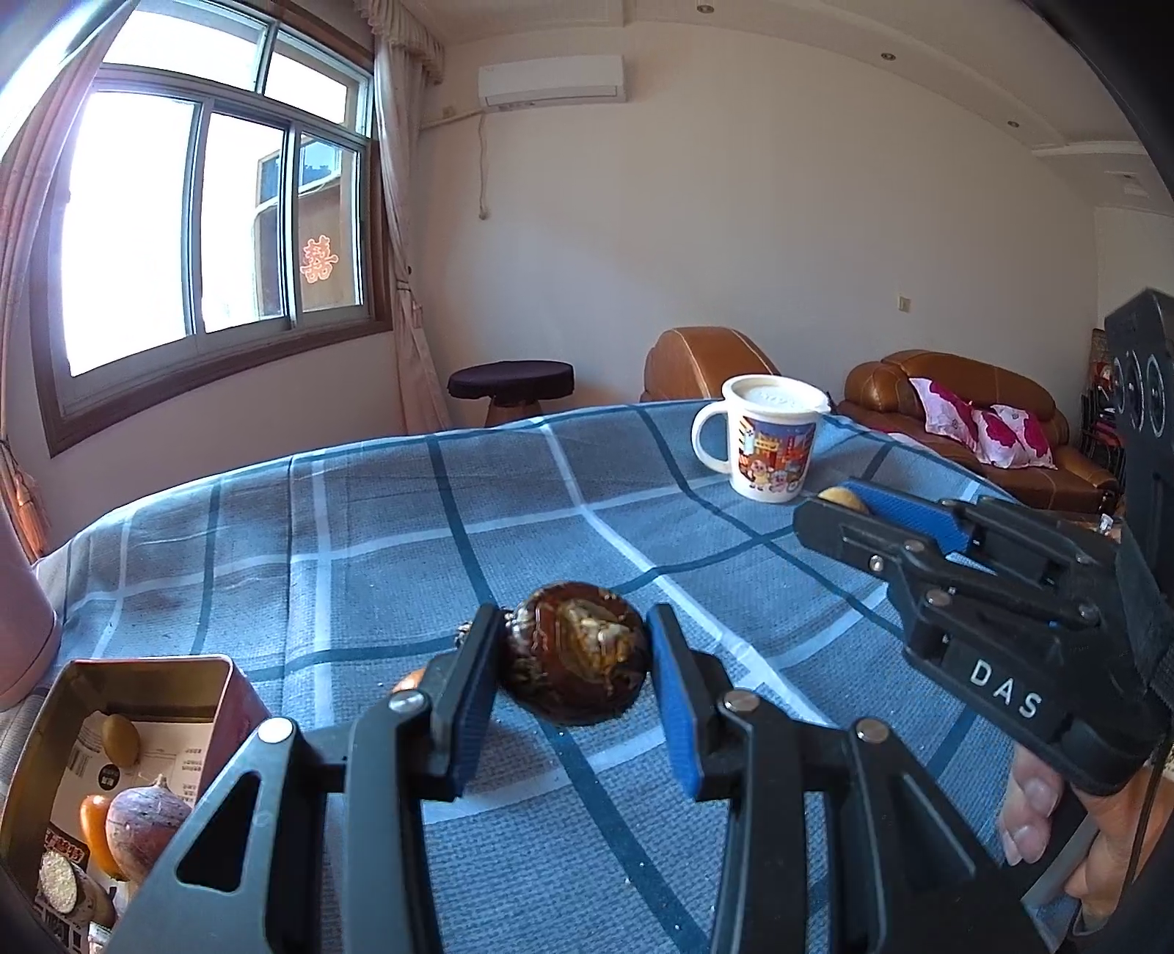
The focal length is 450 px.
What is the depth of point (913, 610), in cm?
8.2
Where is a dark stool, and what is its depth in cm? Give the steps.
Pixel: (515, 385)
Edge pixels: (466, 399), (573, 380)
Size in pixels = √((573 - 466)² + (399 - 380)²) = 109 px
Real size ≈ 49.8 cm
Distance = focal length · real size / size in pixels = 450 · 49.8 / 109 = 205.6 cm
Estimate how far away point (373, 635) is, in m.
0.234
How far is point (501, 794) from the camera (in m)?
0.153
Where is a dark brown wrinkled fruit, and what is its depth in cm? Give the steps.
Pixel: (577, 654)
Edge pixels: (510, 625), (641, 684)
Size in pixels = √((641 - 510)² + (684 - 625)²) = 144 px
Real size ≈ 3.5 cm
Distance = focal length · real size / size in pixels = 450 · 3.5 / 144 = 10.9 cm
